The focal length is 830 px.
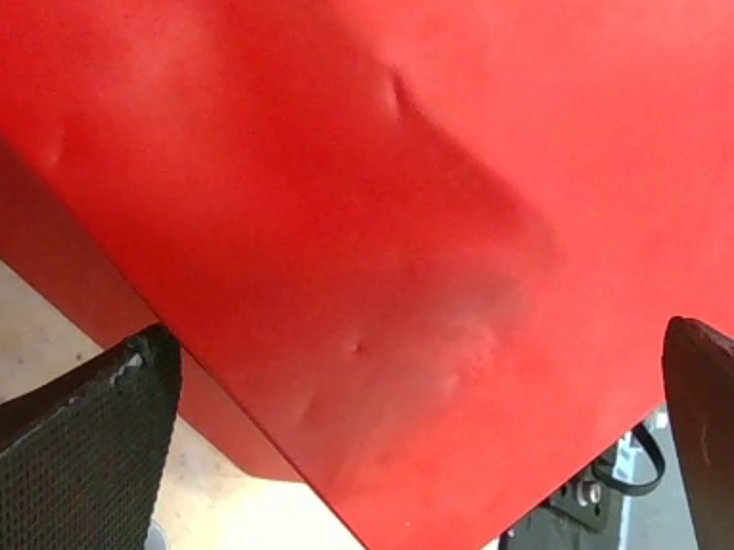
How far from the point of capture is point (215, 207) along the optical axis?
0.130 m

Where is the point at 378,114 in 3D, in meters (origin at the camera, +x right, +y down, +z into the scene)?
(0.002, -0.026, 0.135)

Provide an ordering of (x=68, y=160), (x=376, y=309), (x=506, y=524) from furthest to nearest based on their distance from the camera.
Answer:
(x=506, y=524) > (x=376, y=309) > (x=68, y=160)

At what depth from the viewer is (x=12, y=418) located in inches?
3.97

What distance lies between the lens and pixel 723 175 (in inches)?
6.82

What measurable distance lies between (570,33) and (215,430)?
0.410ft

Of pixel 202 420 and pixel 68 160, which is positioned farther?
pixel 202 420

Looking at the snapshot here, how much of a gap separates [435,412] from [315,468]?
0.088 ft

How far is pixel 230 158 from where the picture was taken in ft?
0.421

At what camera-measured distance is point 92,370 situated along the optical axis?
0.388 feet

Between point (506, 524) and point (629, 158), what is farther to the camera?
point (506, 524)

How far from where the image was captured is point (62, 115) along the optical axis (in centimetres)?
11.7

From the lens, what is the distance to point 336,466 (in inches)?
6.27

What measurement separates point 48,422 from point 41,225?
0.183 feet

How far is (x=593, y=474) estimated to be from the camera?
385mm

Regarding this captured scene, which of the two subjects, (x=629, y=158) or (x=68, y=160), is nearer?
(x=68, y=160)

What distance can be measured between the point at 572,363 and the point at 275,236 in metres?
0.076

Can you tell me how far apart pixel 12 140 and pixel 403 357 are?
7.7 centimetres

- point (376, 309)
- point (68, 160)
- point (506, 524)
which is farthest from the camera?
point (506, 524)

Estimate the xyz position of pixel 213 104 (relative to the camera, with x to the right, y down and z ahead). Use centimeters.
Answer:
(-2.3, -2.5, 12.4)

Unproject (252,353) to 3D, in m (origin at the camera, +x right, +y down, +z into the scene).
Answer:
(-0.019, 0.013, 0.143)

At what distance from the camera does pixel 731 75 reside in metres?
0.162

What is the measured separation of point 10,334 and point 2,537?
0.315 feet
